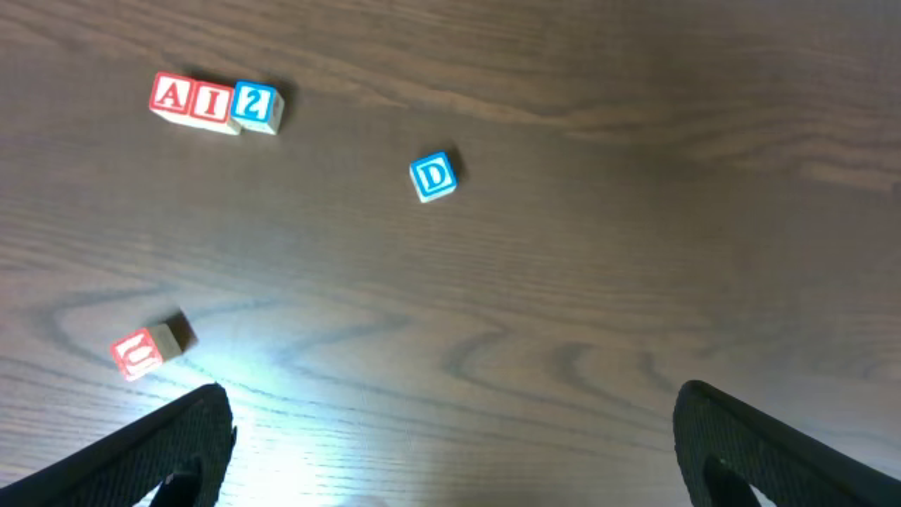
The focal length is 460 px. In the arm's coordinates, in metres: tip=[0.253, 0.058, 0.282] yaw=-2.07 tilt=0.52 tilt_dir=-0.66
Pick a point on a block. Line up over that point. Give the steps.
Block: at (258, 107)
Where the gripper would land: (416, 321)
Offset right in the picture: about -0.124 m
Offset up in the picture: about 0.166 m
Picture right, in the arm's axes = (cos(yaw), sin(yaw)) = (cos(-2.07), sin(-2.07)) = (-0.479, -0.878)
Picture up, in the arm's axes = (-sin(yaw), cos(yaw)) = (0.878, -0.479)
Move = offset right * picture right + offset up * picture up = -0.124 * (-0.479, -0.878) + 0.166 * (0.878, -0.479) = (0.205, 0.029) m
Goal = tip + move = (0.253, 0.058) + (0.205, 0.029) = (0.458, 0.087) m
Length of the move = sqrt(0.205^2 + 0.029^2) = 0.207 m
Lined up already (within 0.02 m)? 0.207 >= 0.02, so no
